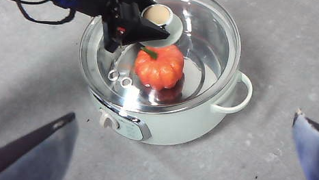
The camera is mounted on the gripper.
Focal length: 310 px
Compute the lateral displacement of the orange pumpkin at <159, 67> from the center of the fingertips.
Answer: left: 4.1 cm
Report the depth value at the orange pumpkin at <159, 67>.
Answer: approximately 48.2 cm
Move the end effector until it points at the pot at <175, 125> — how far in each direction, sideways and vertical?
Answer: left: 1.5 cm, down: 16.7 cm
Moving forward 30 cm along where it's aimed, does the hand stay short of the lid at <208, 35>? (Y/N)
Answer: Y
